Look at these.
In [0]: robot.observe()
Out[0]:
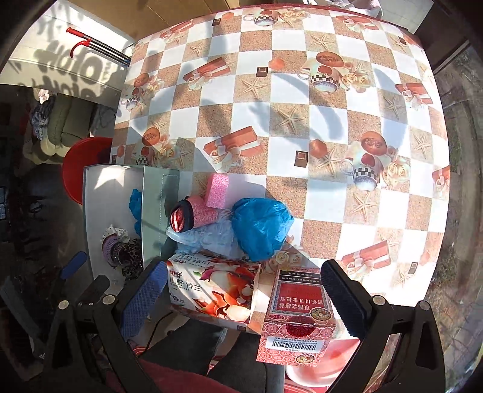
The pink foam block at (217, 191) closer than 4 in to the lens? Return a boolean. false
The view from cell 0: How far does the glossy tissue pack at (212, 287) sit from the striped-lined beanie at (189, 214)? 4.6 in
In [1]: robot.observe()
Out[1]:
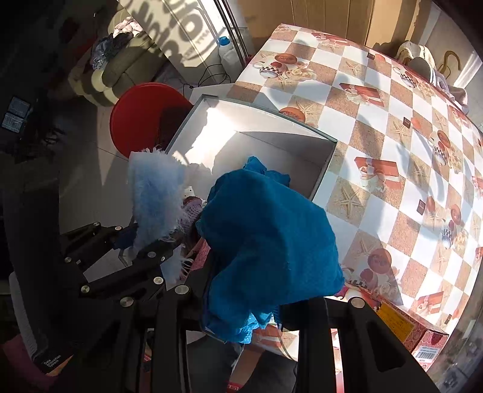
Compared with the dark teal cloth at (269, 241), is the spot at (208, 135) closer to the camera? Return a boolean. false
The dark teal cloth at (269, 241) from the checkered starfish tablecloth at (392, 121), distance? 15.4 in
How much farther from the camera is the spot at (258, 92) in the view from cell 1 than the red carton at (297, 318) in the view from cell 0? 6.5 in
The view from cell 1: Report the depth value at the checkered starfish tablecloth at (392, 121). 10.1 in
